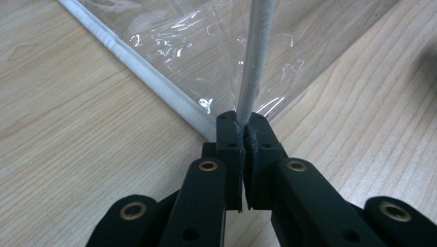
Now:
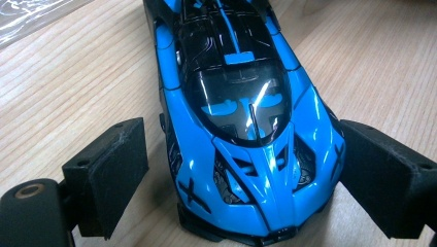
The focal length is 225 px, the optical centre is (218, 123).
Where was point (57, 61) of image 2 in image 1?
[359, 105]
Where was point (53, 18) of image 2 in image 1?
[329, 59]
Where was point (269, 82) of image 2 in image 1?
out of view
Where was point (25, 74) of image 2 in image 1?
[338, 117]
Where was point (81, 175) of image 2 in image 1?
on the gripper
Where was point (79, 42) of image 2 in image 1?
[369, 86]
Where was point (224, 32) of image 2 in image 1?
out of view
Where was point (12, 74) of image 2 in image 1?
[328, 117]
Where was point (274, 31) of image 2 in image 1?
out of view
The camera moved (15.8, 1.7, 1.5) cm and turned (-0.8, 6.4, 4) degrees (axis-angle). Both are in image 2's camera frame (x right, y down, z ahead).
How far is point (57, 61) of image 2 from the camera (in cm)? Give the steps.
Same point in image 1: (359, 105)
Lens distortion: small
Corrected for the turn = (359, 105) rotated by (0.8, -6.4, -4) degrees = (325, 95)
Parallax in x = 325 - 57 = 268 px
Pixels from centre = 325 - 218 = 107 px
Depth = (focal length * move right - pixels from centre * move ahead) / parallax = (225 * 15.8 - 107 * 1.5) / 268 = (3555 - 160.5) / 268 = 3394.5 / 268 = 12.7 cm
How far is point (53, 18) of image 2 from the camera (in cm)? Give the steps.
Same point in image 1: (329, 59)
Lens distortion: small
Corrected for the turn = (329, 59) rotated by (0.8, -6.4, -4) degrees = (295, 52)
Parallax in x = 295 - 53 = 242 px
Pixels from centre = 295 - 218 = 77 px
Depth = (focal length * move right - pixels from centre * move ahead) / parallax = (225 * 15.8 - 77 * 1.5) / 242 = (3555 - 115.5) / 242 = 3439.5 / 242 = 14.2 cm
